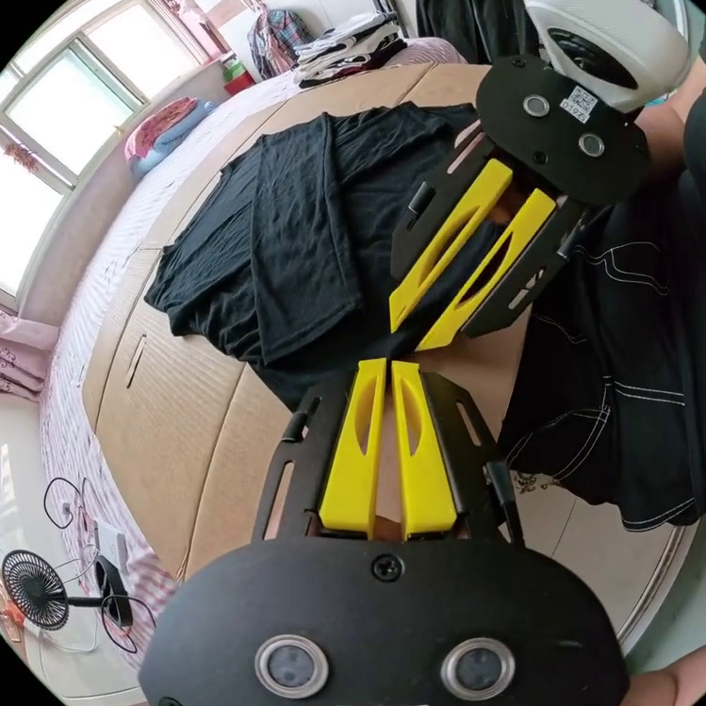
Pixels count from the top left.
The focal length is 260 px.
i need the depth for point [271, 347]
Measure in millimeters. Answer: 274 mm.
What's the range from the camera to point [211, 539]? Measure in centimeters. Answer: 26.1 cm.
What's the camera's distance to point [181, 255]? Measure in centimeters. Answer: 50.4 cm.
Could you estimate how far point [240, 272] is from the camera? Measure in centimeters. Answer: 35.8 cm.
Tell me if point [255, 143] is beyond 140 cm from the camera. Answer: Nope.
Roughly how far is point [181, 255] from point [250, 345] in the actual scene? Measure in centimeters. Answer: 39.3 cm.
